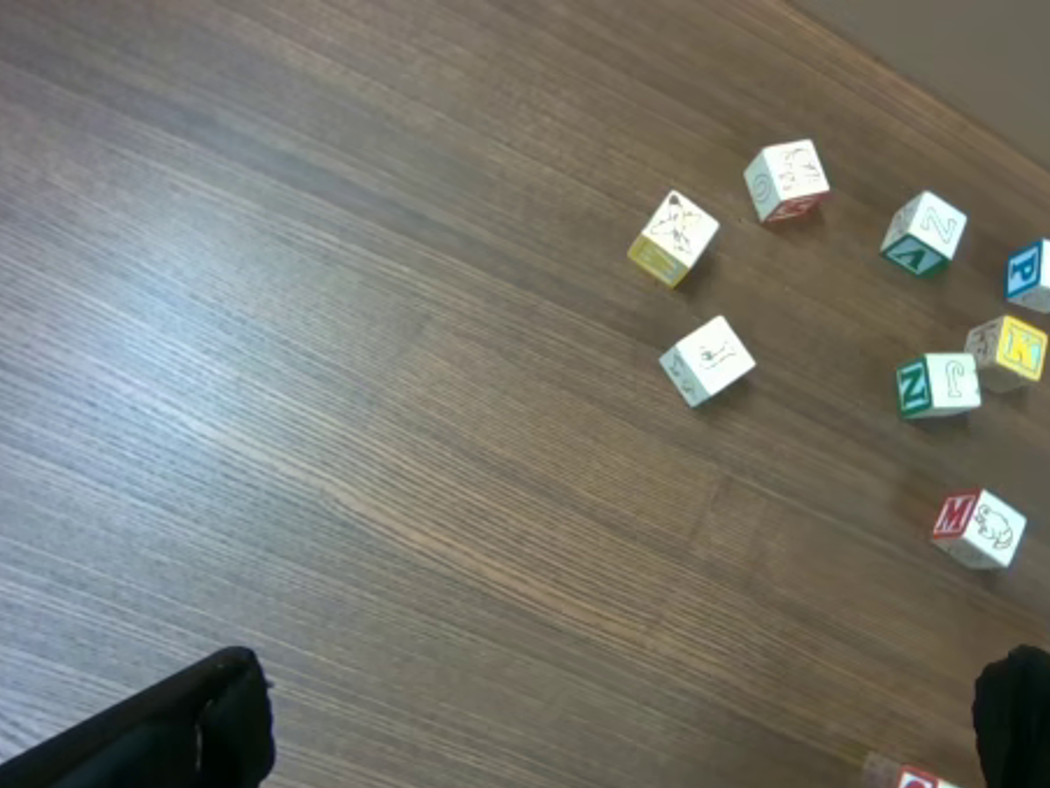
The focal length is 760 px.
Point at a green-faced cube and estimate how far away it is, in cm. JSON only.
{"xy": [928, 224], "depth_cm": 40.9}
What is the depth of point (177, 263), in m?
0.333
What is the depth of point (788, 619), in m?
0.376
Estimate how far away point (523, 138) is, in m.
0.390
